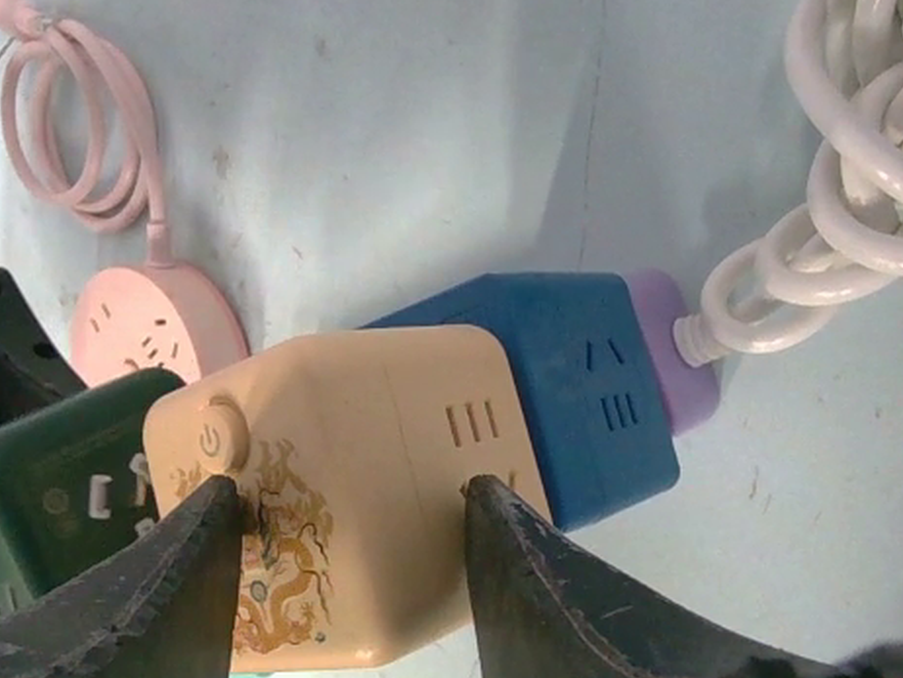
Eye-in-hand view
From the camera's viewpoint, on which side of the plug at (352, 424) is the pink round socket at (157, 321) located: left or right?
Answer: Left.
Imagine a barrier running down the left edge of the frame. Which would be nearer to it sideways, the plug or the pink round socket?
Answer: The pink round socket.
